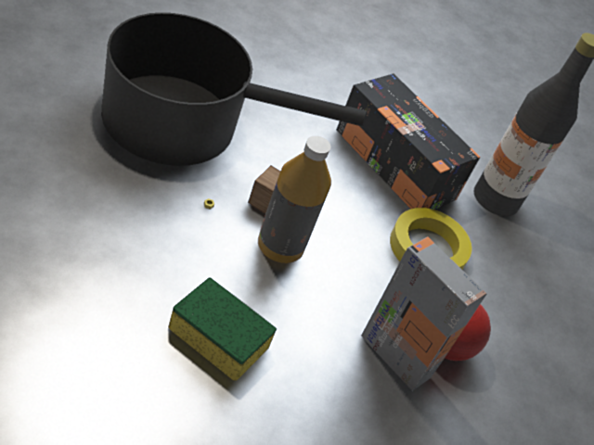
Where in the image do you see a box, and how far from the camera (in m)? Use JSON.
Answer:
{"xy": [408, 144], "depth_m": 1.243}

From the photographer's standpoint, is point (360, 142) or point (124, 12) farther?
point (124, 12)

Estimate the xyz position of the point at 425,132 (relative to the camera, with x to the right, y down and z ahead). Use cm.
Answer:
(18.6, -13.1, 126.3)

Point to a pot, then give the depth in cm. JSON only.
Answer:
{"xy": [187, 75], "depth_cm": 133.6}

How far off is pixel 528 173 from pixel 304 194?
385 millimetres

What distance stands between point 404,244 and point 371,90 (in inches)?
9.91

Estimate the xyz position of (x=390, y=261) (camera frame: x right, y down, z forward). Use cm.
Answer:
(12.8, 5.4, 119.8)

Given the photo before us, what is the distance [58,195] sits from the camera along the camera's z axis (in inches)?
44.32

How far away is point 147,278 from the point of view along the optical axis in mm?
1072

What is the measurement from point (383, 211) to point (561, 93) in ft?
0.963

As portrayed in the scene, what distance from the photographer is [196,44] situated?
129.5cm

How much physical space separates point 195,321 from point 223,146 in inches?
13.17

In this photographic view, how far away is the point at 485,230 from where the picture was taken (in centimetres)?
129.3

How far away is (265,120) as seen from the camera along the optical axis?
4.372 feet

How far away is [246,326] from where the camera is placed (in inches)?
39.76

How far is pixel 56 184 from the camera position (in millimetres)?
1137

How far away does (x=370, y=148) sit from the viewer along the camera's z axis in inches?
51.58

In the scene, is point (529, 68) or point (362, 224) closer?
point (362, 224)

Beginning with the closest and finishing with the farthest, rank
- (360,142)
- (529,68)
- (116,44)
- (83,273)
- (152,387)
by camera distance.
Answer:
1. (152,387)
2. (83,273)
3. (116,44)
4. (360,142)
5. (529,68)
